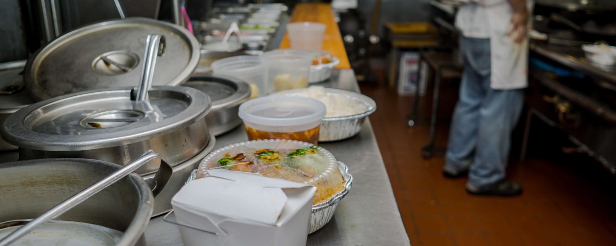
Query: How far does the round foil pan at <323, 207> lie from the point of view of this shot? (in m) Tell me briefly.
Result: I'd say 0.757 meters.
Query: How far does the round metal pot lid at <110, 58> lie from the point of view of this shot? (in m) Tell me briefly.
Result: I'd say 1.017 meters.
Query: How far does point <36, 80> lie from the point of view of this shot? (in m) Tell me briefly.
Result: I'd say 0.968 meters.
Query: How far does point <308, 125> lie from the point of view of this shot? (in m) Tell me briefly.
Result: I'd say 0.935 meters.
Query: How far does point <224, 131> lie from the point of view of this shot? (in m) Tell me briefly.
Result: I'd say 1.056 meters.
